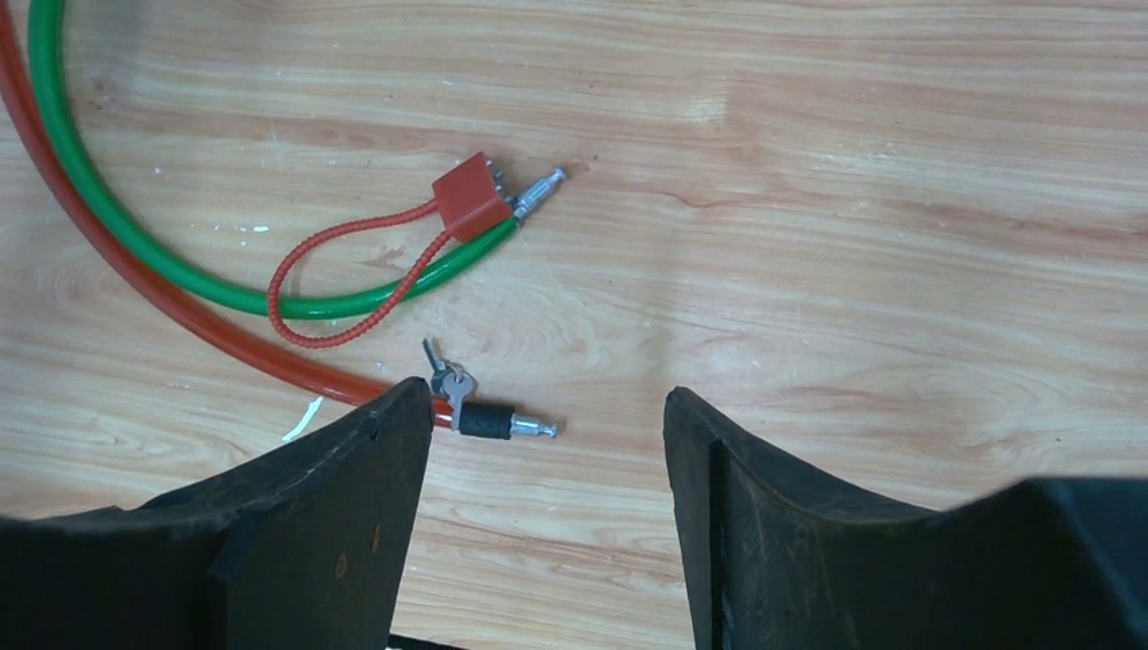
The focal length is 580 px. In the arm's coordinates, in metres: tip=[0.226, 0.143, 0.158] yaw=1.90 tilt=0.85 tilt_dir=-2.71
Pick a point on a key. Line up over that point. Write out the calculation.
Key: at (456, 382)
Spot straight below the gripper: (594, 347)
Error right in the picture ~ -0.070 m
Error up in the picture ~ -0.018 m
Picture right, in the arm's axes = (cos(yaw), sin(yaw)) = (cos(1.90), sin(1.90)) = (-0.323, 0.946)
Picture up, in the arm's axes = (-sin(yaw), cos(yaw)) = (-0.946, -0.323)
Move = error right * picture right + error up * picture up = -0.070 * (-0.323, 0.946) + (-0.018) * (-0.946, -0.323) = (0.040, -0.060) m
Target = tip + move = (0.226, 0.143) + (0.040, -0.060) = (0.266, 0.083) m
Distance to move = sqrt(0.040**2 + (-0.060)**2) = 0.072 m
Lined up before the move (within 0.02 m)? 0.072 >= 0.02, so no
